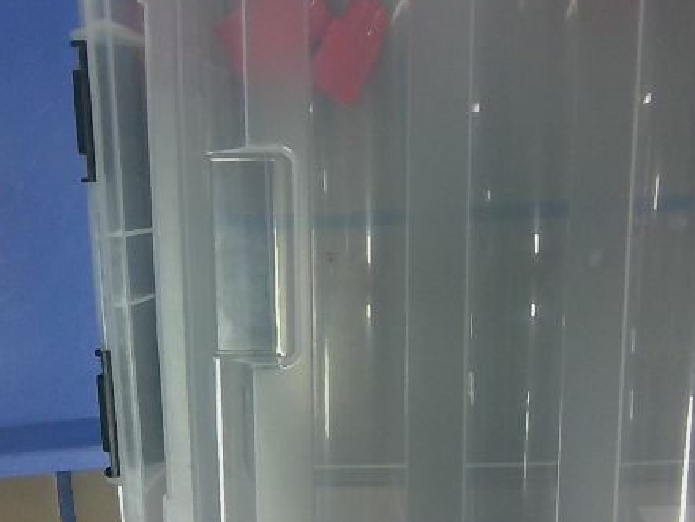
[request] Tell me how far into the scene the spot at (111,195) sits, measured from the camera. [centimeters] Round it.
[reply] Roughly 25 cm.
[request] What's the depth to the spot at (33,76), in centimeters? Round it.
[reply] Estimated at 44 cm.
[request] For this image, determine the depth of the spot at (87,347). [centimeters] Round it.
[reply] Somewhere near 46 cm.
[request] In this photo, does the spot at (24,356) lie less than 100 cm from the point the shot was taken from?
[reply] Yep
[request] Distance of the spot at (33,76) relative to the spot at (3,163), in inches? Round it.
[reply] Just about 2 in.
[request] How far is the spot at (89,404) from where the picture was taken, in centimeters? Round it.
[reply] Its depth is about 46 cm.
